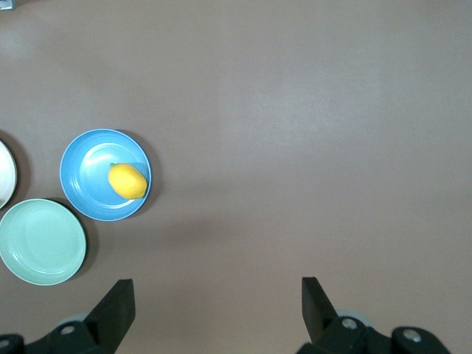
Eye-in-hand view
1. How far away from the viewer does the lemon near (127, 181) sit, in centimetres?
Roughly 58.6cm.
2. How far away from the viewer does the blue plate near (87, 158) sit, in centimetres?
Roughly 62.7cm.
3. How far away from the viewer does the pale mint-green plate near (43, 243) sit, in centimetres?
Roughly 64.8cm.
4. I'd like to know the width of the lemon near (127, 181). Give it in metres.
Close to 0.064m.
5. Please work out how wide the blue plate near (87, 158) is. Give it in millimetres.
About 195mm across.
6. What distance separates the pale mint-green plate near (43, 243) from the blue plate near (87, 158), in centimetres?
It comes to 22.6cm.
